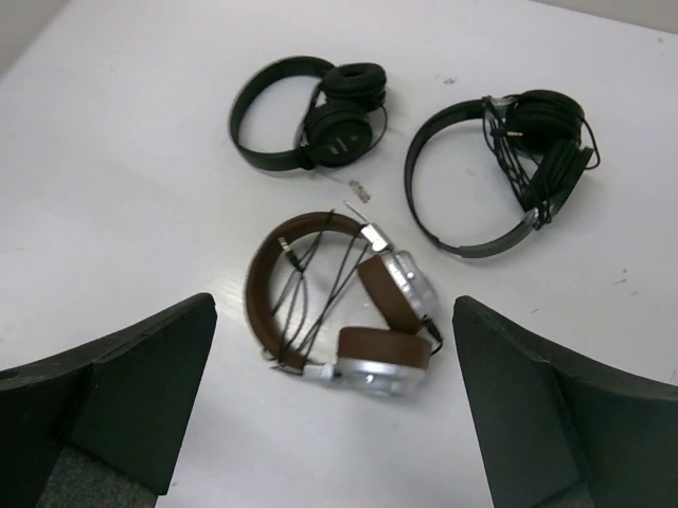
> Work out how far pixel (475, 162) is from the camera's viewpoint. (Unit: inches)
16.8 inches from the camera.
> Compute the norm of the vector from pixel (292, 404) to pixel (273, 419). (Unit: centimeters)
approx 2.1 centimeters
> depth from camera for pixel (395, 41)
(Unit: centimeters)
49.6 centimeters, roughly.
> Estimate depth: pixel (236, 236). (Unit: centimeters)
That's 43.8 centimeters.
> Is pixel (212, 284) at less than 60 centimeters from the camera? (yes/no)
yes
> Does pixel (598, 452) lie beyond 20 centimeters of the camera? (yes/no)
no
